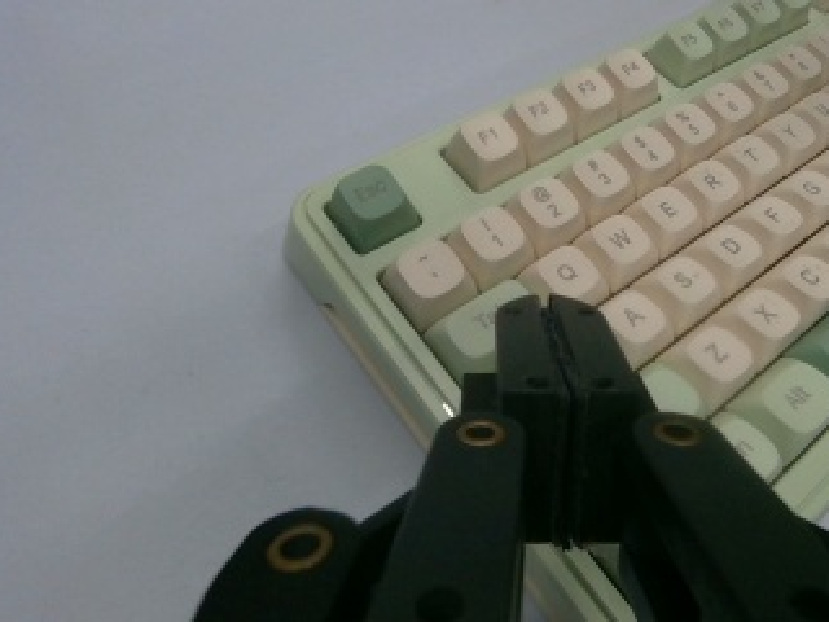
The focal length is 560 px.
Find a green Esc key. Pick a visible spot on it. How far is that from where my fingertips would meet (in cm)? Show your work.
Where the fingertips would meet: at (532, 348), depth ≈ 11.4 cm
Green Esc key: at (371, 213), depth ≈ 14.0 cm
Forward = object depth - fingertip depth = 14.0 - 11.4 = 2.6 cm
Right of the fingertips ≈ -3.8 cm
Down from the fingertips ≈ -3.2 cm
Distance = sqrt(forward^2 + right^2 + down^2) = sqrt(2.6^2 + (-3.8)^2 + (-3.2)^2) = 5.6 cm
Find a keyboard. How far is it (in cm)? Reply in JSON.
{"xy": [695, 187], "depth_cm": 15.9}
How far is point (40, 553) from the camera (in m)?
0.129
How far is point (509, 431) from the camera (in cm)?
7.2
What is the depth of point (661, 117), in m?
0.169
